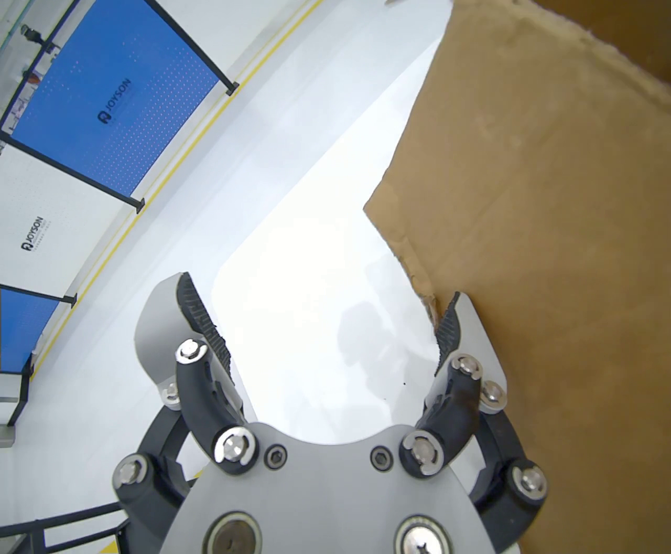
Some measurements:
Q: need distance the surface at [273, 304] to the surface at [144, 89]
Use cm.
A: Close to 261.4 centimeters.
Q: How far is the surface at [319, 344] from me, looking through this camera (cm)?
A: Depth: 25.0 centimeters.
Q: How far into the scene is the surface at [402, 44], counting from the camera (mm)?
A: 1312 millimeters or so.
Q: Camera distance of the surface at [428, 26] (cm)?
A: It's roughly 126.5 centimeters from the lens.
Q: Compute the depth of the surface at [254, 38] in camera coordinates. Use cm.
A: The surface at [254, 38] sits about 201.2 centimeters away.
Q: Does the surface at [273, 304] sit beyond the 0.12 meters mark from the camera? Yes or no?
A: Yes.
